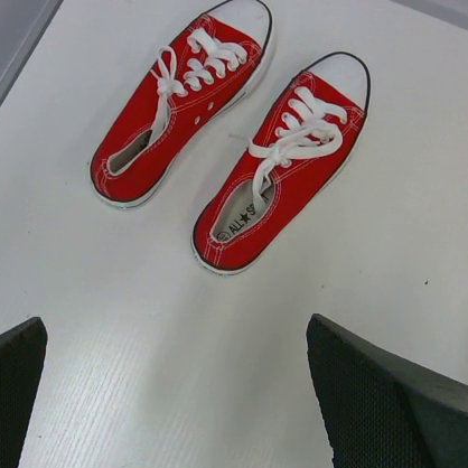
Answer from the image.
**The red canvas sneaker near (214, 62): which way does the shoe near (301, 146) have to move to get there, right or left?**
left

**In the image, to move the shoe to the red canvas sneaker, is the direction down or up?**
up

